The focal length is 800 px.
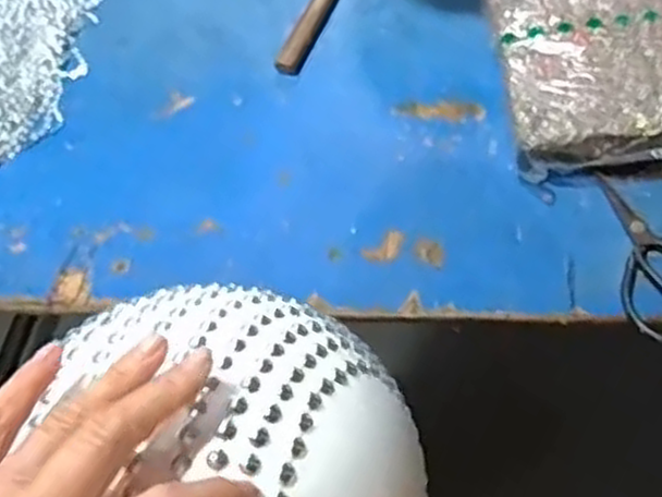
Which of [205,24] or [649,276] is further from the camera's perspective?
[205,24]

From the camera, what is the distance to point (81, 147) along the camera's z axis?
0.902m

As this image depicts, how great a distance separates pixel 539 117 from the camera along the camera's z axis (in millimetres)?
747

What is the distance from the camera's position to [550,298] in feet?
2.272

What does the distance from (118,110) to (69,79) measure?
8.6 cm

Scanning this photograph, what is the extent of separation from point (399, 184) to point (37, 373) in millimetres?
534

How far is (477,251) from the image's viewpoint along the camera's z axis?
2.427 ft

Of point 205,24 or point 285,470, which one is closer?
point 285,470

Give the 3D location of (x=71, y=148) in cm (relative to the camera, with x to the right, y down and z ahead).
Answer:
(-27.8, -11.0, 90.1)

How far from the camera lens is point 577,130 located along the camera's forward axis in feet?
2.395

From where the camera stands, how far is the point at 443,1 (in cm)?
92.7

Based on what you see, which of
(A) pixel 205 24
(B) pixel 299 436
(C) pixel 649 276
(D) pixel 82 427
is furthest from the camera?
(A) pixel 205 24

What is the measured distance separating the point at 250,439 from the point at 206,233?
20.51 inches

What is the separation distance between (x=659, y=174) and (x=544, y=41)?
0.588 feet

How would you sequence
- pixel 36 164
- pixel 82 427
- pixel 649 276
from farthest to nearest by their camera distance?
1. pixel 36 164
2. pixel 649 276
3. pixel 82 427

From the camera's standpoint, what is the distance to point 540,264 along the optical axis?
716 millimetres

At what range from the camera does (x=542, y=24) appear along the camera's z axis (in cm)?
80.7

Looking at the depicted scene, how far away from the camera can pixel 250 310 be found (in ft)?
1.168

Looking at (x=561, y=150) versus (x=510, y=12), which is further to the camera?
(x=510, y=12)

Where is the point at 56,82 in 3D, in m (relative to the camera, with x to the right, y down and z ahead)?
(-0.314, -0.194, 0.956)

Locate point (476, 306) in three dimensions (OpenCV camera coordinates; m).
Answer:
(0.131, 0.052, 0.708)

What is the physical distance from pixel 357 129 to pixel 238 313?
524mm

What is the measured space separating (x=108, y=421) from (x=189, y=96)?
688 millimetres
